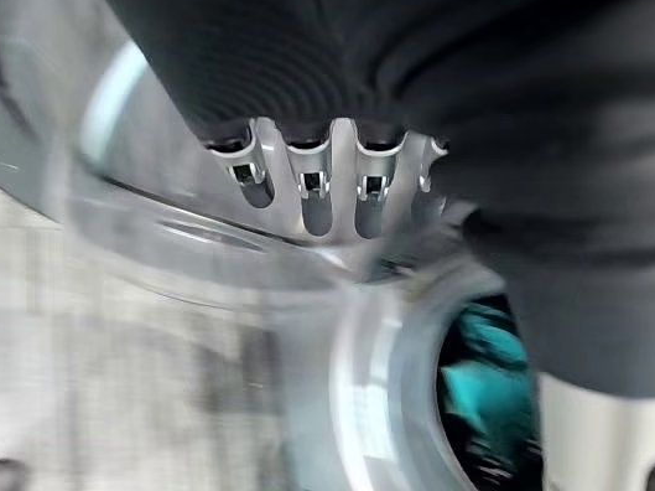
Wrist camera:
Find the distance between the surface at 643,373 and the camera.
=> Estimated at 5.7 cm.
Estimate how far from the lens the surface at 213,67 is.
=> It's 6.5 cm away.
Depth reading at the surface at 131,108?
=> Roughly 22.6 cm from the viewpoint.
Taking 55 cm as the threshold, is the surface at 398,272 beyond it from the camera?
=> No.
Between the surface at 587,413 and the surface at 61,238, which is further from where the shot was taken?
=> The surface at 61,238 sits farther back.
